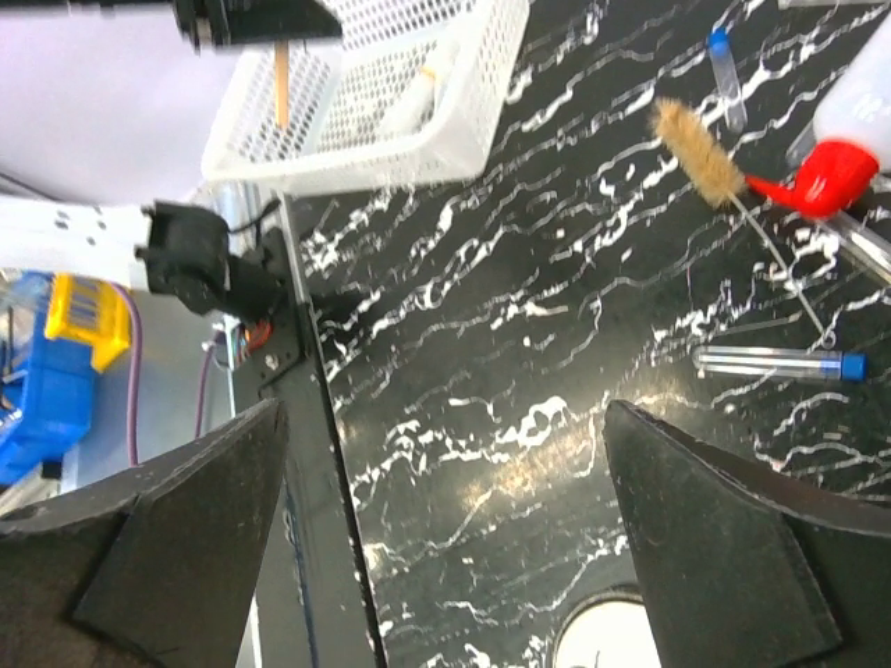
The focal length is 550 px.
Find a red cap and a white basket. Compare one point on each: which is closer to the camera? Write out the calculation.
Red cap: pixel (837, 173), depth ~ 28.8 cm
White basket: pixel (344, 84), depth ~ 67.2 cm
Compare the depths: 28.8 < 67.2
Closer: red cap
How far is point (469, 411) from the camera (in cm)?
42.4
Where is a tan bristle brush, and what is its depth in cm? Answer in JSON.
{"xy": [706, 163], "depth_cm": 35.9}
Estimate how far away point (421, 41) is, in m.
0.606
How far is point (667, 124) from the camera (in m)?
0.386
